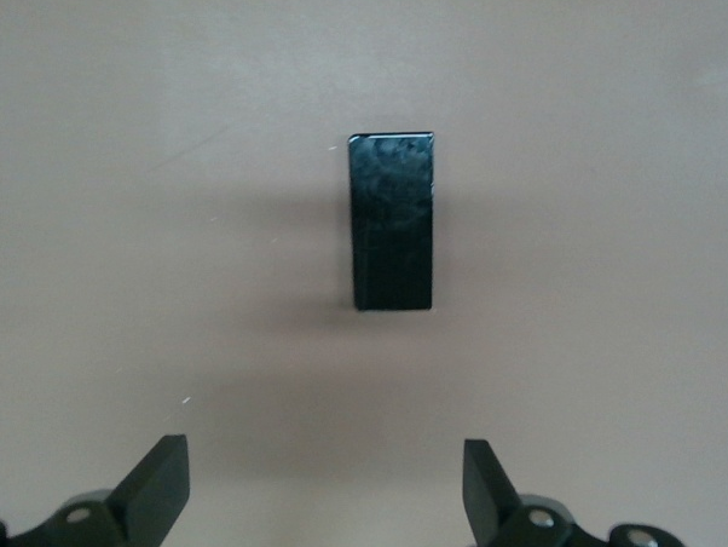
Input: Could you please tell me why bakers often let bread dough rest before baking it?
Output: Resting gives the yeast time to produce gas, which makes the dough rise and the bread lighter.
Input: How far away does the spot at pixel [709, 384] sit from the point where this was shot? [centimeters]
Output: 47.7 cm
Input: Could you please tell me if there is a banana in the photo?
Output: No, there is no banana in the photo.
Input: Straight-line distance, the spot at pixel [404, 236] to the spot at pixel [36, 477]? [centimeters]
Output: 43.8 cm
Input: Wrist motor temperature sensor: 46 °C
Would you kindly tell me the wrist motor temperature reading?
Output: The wrist motor temperature is 46 °C.
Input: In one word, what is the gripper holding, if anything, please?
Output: Nothing
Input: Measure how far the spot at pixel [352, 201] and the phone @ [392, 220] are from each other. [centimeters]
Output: 3.8 cm
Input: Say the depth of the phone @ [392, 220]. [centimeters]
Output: 40.5 cm
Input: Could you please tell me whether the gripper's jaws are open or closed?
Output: The gripper's jaws are open.
